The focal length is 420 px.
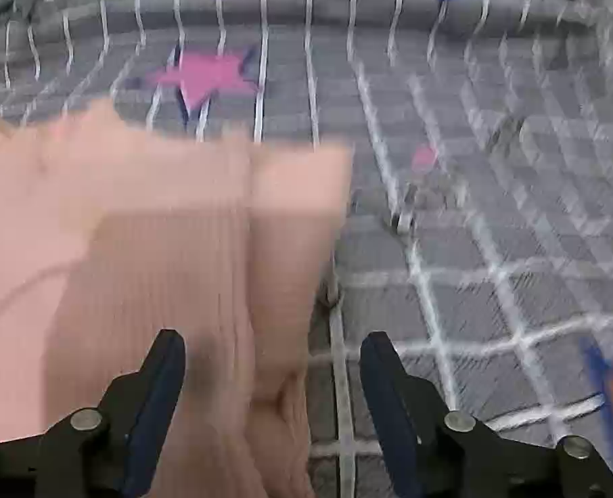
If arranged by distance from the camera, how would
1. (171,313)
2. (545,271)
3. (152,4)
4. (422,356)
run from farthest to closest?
1. (152,4)
2. (545,271)
3. (422,356)
4. (171,313)

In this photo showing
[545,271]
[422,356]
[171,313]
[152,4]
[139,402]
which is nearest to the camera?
[139,402]

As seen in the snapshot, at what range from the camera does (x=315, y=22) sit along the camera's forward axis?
36.2cm

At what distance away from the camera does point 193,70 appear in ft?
1.106

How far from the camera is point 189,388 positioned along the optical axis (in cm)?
11.1

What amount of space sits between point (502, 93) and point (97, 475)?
375 millimetres

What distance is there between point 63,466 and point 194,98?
0.992 ft

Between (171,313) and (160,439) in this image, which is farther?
(171,313)

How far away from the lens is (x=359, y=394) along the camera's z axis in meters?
0.143

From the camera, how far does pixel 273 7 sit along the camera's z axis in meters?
0.345

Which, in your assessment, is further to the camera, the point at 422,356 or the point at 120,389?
the point at 422,356

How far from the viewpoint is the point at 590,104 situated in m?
0.328

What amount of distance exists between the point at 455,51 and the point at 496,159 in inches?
7.30

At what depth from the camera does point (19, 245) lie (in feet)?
0.580

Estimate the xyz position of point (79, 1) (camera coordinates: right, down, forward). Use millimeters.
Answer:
(-235, -262, 335)

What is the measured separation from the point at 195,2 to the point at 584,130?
37.8cm

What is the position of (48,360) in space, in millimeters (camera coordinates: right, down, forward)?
(-93, 42, 128)

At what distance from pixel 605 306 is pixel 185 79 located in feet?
1.134

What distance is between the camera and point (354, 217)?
213 mm

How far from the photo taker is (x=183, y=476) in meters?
0.095

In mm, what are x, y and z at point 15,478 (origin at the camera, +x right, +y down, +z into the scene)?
(-54, 45, 56)

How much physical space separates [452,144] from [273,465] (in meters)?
0.237

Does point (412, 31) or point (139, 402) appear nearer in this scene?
point (139, 402)
